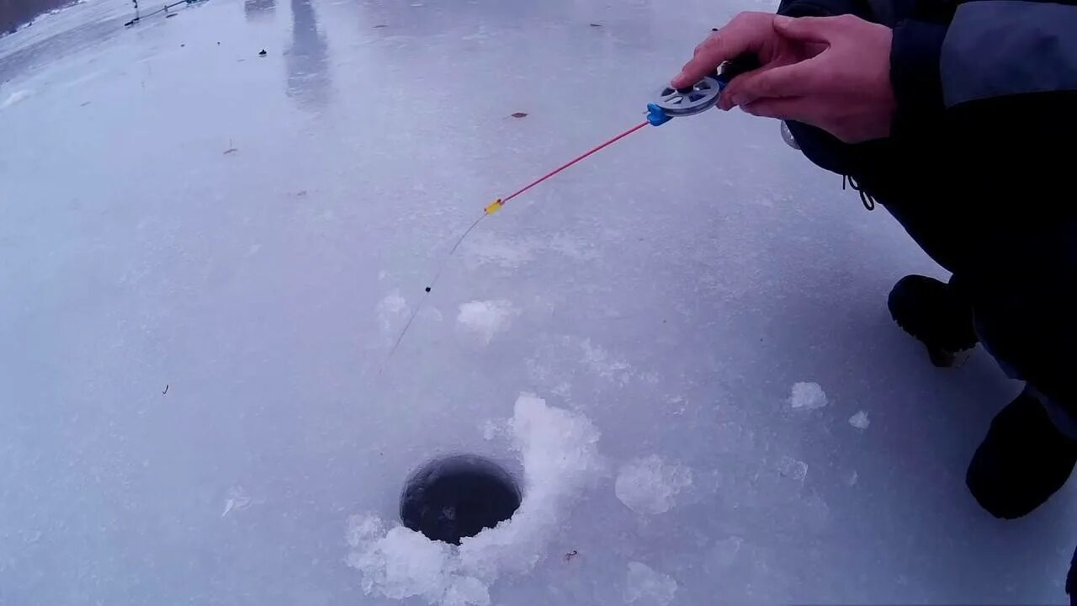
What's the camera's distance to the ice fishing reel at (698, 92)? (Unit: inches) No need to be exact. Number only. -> 30
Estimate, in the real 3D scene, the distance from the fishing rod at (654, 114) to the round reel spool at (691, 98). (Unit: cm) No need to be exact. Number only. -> 4
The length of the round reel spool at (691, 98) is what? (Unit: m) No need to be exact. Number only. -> 0.06
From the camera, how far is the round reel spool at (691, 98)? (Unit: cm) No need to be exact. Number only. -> 77
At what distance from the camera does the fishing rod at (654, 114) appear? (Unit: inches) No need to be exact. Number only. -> 31
